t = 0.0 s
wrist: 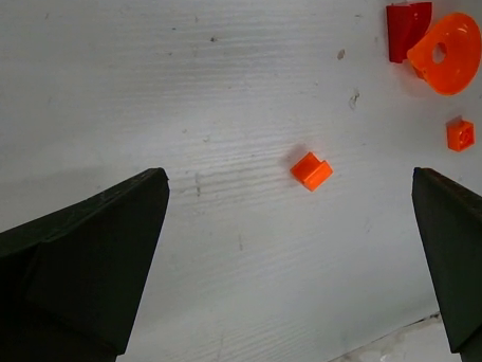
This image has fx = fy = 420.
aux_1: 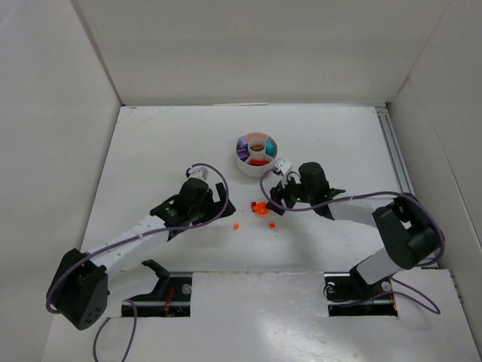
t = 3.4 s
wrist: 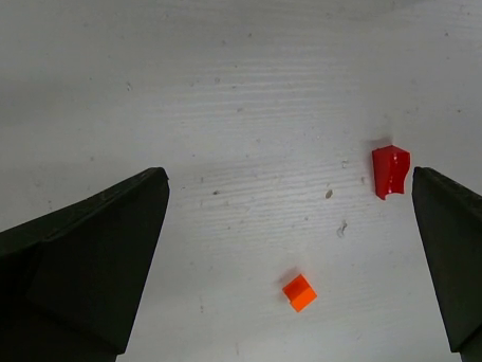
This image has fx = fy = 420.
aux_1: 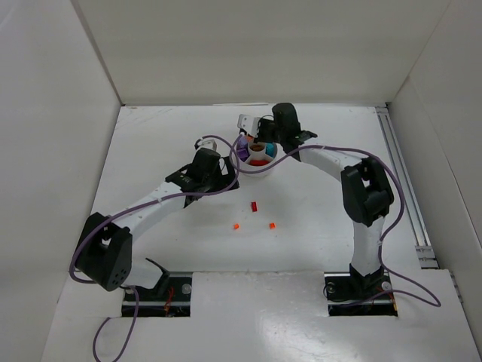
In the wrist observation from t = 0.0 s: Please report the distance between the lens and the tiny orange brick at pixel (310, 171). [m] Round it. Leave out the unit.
0.22
